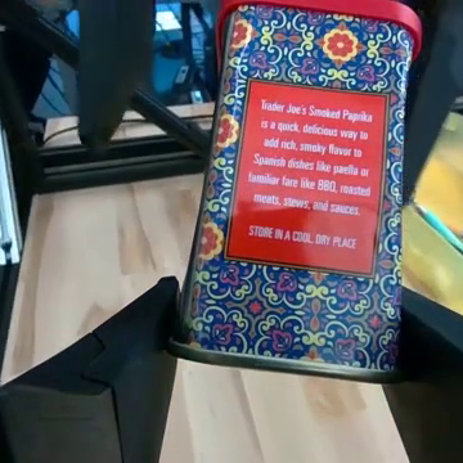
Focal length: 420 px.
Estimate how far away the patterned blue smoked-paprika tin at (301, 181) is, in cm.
8.4
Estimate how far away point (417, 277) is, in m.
0.412
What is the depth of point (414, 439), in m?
0.086
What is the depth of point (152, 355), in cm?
7.6
